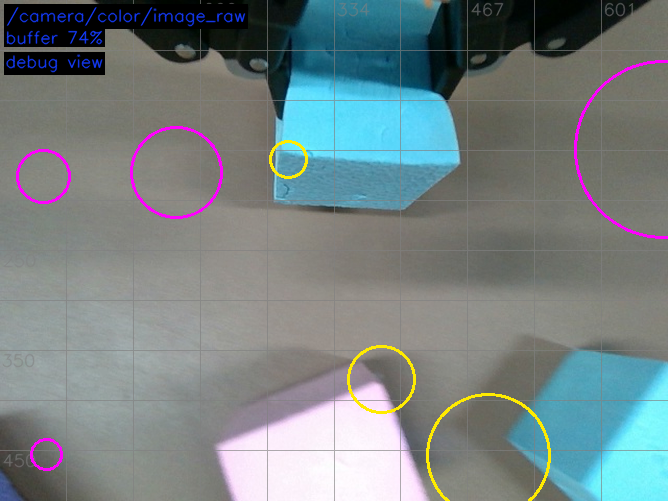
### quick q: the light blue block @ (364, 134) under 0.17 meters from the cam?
Yes.

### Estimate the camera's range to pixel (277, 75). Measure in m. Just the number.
0.124

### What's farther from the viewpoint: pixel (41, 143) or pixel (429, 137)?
pixel (41, 143)

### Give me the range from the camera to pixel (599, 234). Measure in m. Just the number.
0.229

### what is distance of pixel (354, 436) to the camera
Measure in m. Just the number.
0.145

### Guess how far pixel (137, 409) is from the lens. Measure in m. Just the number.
0.195

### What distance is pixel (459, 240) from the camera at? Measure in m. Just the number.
0.221

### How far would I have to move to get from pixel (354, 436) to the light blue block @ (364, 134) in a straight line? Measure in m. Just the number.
0.105

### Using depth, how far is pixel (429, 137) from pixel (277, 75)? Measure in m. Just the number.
0.051

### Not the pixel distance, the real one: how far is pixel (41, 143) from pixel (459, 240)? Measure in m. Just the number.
0.228

